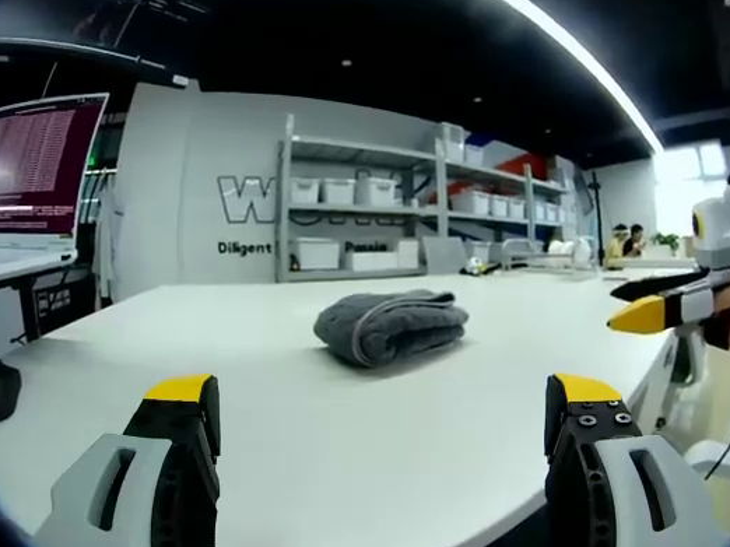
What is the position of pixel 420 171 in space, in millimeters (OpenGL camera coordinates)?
(662, 1226, -3378)

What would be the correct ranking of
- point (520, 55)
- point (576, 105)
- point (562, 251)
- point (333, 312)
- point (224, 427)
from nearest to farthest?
point (224, 427) < point (333, 312) < point (562, 251) < point (520, 55) < point (576, 105)

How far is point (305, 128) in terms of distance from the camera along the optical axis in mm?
2845

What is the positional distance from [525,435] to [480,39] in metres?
3.049

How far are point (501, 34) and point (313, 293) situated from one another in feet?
9.158

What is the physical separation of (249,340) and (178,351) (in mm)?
115

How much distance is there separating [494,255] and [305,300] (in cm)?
295.5

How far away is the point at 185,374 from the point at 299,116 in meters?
3.136

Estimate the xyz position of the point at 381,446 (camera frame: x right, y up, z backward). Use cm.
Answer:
(0.9, -12.0, -17.9)

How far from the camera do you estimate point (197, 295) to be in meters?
0.816

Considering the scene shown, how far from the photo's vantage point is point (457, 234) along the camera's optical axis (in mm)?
3658

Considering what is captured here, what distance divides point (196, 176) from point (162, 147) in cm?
47.3

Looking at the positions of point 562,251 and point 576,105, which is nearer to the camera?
point 562,251

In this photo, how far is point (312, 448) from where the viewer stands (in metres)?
0.177

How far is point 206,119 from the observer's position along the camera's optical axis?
7.838ft

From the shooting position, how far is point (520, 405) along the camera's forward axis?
8.28 inches

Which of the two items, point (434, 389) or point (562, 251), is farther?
point (562, 251)

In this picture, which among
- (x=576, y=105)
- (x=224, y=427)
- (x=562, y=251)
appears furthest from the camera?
(x=576, y=105)

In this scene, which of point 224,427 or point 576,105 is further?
point 576,105

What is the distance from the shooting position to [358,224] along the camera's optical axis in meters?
3.163

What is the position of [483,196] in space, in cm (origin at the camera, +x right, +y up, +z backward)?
(132.9, 85.4, -306.8)

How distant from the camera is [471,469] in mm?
144

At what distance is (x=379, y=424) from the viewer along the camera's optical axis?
0.209m
